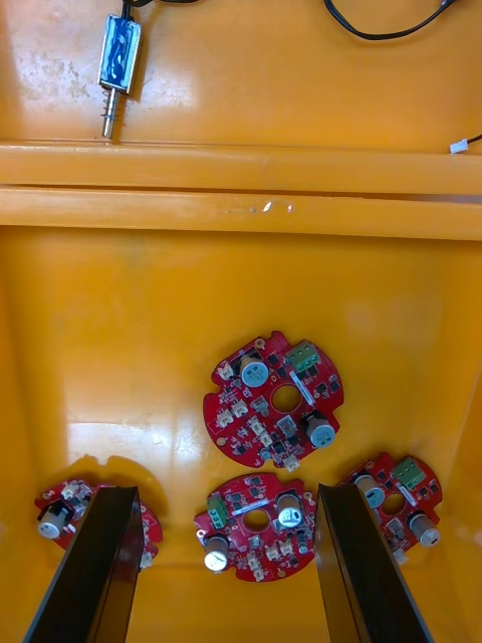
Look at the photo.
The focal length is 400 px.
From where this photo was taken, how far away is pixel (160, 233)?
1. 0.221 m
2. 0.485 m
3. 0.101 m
1. 0.221 m

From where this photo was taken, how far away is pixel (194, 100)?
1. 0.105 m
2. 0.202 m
2. 0.202 m

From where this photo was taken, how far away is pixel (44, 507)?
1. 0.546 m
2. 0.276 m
2. 0.276 m

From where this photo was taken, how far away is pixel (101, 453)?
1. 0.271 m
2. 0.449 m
1. 0.271 m

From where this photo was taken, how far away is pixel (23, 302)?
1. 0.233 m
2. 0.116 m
1. 0.233 m

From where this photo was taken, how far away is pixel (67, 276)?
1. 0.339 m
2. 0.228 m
2. 0.228 m

